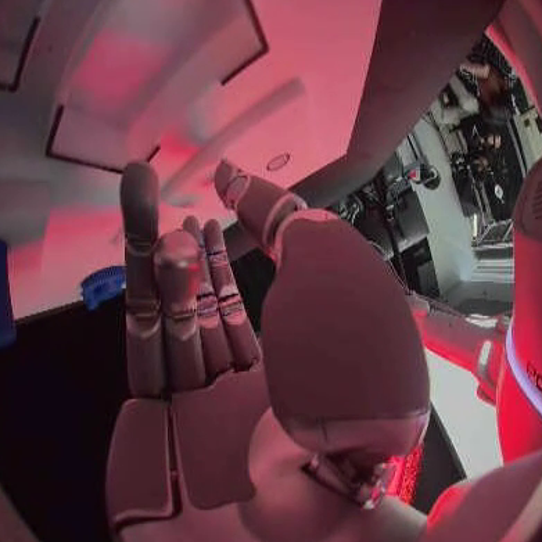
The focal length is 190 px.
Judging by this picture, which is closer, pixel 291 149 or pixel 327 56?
pixel 327 56

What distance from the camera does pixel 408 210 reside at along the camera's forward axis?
1103 mm

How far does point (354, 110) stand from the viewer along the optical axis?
133mm

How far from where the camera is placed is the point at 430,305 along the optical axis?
0.395 m

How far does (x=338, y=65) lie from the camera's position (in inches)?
3.16

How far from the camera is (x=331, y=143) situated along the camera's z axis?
0.180m

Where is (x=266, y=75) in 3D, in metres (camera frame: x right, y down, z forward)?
(-0.002, -0.076, 0.072)

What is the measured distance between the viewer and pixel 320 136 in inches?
6.03

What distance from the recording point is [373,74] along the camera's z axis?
0.096m

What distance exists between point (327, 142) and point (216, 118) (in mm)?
133

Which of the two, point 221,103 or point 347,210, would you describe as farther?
point 347,210

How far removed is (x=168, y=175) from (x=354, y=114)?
0.164m

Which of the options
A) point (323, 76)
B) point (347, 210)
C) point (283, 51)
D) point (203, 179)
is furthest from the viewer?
point (347, 210)

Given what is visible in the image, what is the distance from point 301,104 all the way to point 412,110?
0.664ft

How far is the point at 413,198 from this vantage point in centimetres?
108.0

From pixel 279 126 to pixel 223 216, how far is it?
0.137 m

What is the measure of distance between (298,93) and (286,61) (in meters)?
0.026

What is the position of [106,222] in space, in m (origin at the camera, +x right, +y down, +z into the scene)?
(-0.119, -0.027, 0.101)

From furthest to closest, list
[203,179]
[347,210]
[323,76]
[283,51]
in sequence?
[347,210]
[203,179]
[323,76]
[283,51]

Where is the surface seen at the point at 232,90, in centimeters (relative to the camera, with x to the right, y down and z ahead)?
(-1.8, -6.9, 7.2)

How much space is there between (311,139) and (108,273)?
0.809 ft

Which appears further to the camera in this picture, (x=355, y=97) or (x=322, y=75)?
(x=355, y=97)

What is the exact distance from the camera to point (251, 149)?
120 millimetres
